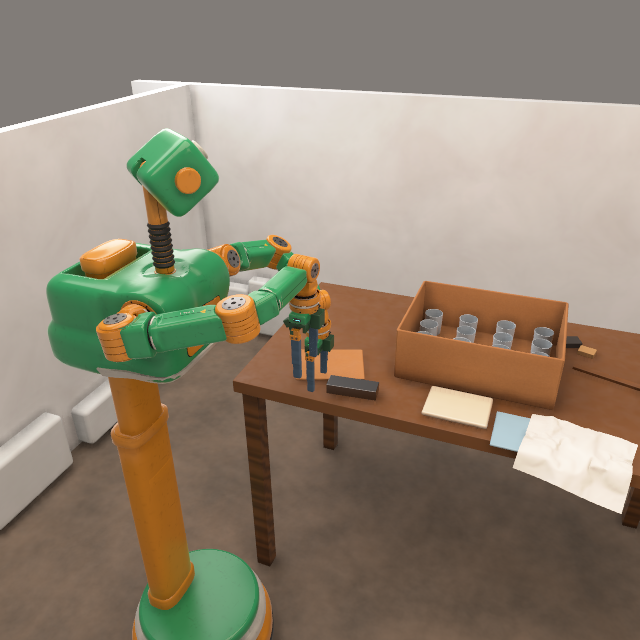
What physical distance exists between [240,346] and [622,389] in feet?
6.995

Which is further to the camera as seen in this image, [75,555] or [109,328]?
[75,555]

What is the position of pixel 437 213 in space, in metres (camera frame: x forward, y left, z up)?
(2.789, -0.551, 0.499)

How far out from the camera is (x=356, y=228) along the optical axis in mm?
2980

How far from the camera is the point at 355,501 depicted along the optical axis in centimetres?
234.3

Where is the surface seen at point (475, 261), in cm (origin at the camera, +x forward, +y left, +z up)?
(282.9, -74.0, 27.8)

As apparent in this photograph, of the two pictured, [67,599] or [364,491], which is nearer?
[67,599]

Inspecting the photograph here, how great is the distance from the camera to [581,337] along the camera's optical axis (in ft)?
6.265

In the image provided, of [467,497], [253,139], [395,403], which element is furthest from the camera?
[253,139]

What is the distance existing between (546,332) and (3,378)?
1908 mm

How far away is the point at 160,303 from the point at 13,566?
1.542 metres

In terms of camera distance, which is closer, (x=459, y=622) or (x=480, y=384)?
(x=480, y=384)

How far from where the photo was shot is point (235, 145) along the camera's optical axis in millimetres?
3015

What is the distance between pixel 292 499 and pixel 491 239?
146.4cm

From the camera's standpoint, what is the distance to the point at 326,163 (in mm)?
2879

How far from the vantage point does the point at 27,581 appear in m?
2.042

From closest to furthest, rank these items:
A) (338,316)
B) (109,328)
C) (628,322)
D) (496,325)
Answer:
(109,328), (496,325), (338,316), (628,322)

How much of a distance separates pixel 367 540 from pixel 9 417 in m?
1.423

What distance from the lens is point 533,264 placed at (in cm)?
273.3

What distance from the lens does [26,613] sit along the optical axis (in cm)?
193.8

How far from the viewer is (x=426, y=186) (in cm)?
274.9

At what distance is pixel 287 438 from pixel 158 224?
168.6 centimetres

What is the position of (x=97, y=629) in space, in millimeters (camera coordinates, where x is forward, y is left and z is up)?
(1887, 706, -982)
